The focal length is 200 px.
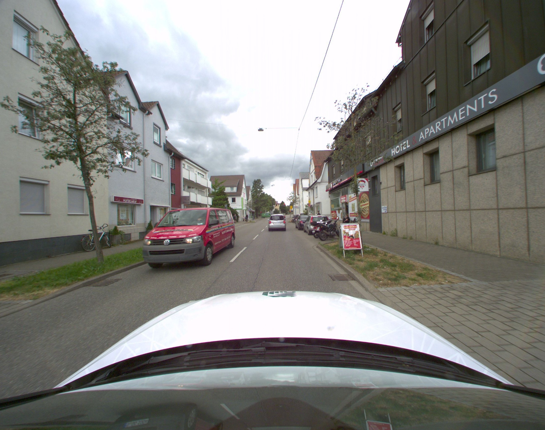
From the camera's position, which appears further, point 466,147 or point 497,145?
point 466,147

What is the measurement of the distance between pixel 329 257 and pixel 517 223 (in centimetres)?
502

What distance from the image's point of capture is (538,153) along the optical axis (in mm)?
4908

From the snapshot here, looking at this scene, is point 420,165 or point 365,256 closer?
point 365,256

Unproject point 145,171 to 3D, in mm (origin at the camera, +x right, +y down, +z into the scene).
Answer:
(-9556, -3073, 14916)

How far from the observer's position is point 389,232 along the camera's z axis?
11736 millimetres

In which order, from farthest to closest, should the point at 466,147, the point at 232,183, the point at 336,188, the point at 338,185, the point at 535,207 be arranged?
1. the point at 232,183
2. the point at 336,188
3. the point at 338,185
4. the point at 466,147
5. the point at 535,207

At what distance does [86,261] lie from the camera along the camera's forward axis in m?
7.15

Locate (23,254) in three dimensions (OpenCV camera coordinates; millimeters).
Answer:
(-9163, 1472, 7390)

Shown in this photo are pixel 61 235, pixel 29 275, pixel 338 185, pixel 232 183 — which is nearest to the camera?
pixel 29 275

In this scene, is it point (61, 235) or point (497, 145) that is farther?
point (61, 235)

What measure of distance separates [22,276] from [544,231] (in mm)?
13251

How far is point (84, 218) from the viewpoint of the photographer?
9806 mm

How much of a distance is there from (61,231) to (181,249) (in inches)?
262

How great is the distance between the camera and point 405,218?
10.2 m

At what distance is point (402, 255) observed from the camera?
6674 mm

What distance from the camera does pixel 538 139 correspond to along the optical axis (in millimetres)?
4896

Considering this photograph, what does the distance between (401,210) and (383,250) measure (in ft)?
13.3

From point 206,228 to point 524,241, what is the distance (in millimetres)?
8869

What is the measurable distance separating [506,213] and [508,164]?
130 centimetres

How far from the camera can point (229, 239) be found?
926 centimetres

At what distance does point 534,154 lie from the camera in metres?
5.00

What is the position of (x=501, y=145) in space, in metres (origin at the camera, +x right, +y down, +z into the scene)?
(6.30, -1.89, 5.71)
